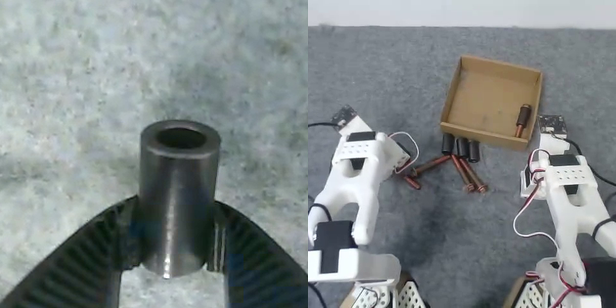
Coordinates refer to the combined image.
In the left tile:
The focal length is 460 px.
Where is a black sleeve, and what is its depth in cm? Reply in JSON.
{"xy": [179, 190], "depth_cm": 10.7}
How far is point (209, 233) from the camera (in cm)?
11.8
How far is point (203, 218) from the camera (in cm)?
11.3
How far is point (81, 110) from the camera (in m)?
0.133
